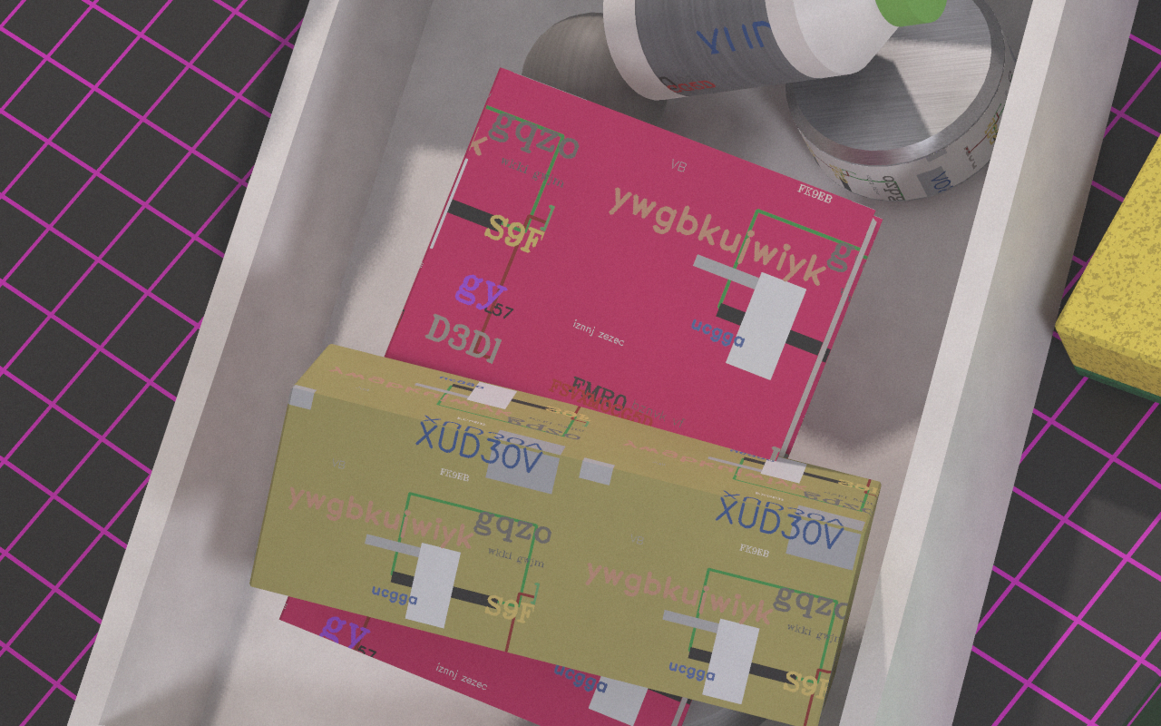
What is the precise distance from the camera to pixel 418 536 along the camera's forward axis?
1769mm

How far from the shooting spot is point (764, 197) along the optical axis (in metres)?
1.820

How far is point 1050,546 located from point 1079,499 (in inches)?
0.82

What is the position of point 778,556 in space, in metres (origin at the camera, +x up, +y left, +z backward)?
(-0.066, -0.068, -1.752)

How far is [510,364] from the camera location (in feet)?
5.998

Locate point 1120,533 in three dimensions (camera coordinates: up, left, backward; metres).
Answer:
(-0.061, -0.194, -1.843)

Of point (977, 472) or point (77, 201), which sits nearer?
point (977, 472)

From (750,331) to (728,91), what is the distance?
0.194 m

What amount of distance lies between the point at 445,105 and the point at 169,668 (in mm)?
268

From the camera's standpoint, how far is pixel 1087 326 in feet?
6.056

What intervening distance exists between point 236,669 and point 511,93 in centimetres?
25.2

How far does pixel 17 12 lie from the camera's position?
2118 mm

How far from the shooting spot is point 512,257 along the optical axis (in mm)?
1832

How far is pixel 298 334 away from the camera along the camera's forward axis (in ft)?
6.456

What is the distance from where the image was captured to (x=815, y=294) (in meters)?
1.813

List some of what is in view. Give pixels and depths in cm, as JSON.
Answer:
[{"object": "can", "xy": [912, 108], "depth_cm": 191.2}]

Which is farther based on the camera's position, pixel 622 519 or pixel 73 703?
pixel 73 703

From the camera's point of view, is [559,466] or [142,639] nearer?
[559,466]
